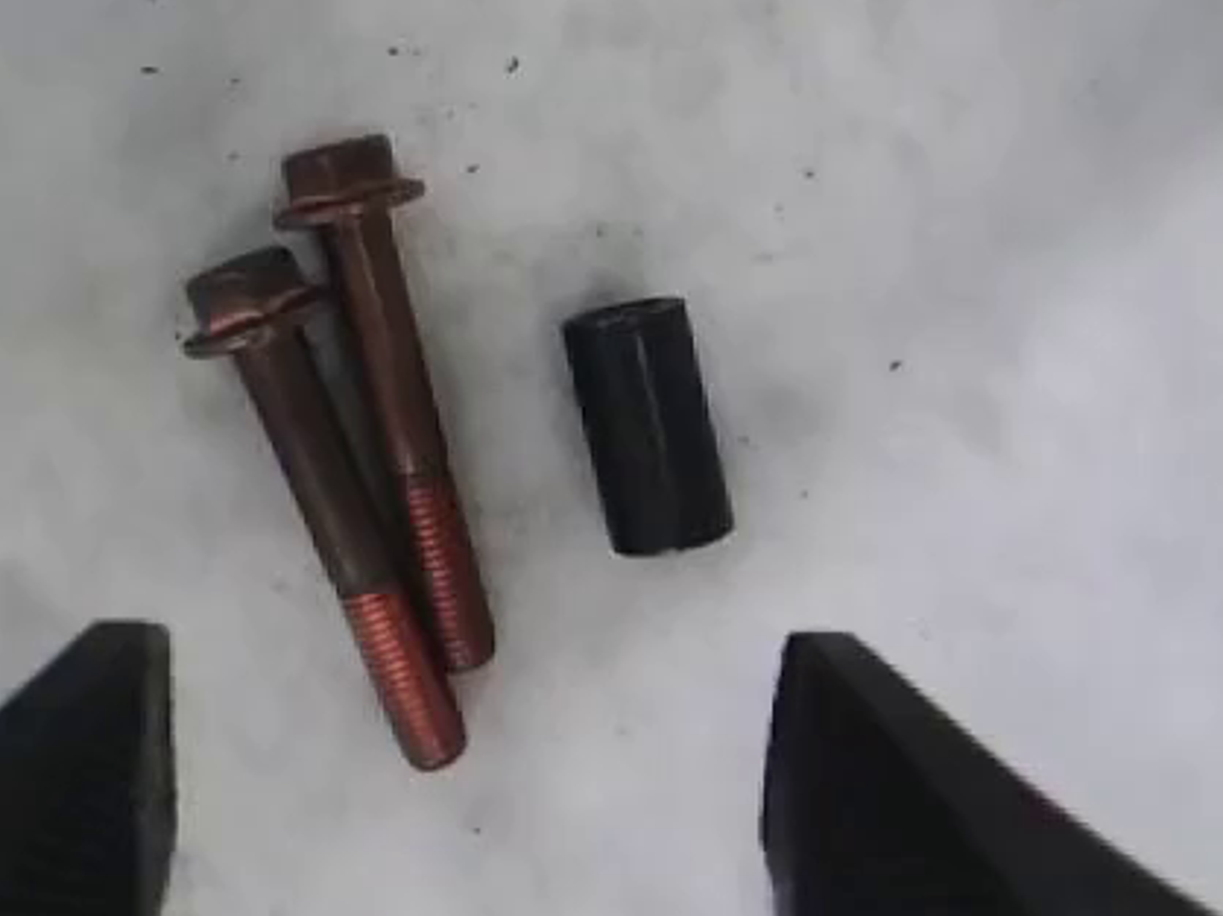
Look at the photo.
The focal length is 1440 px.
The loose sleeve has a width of 0.017 meters.
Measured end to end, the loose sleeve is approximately 0.035 meters.
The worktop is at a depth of 0.227 meters.
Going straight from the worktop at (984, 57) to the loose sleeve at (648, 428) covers 0.084 meters.
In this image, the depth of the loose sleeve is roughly 0.199 meters.
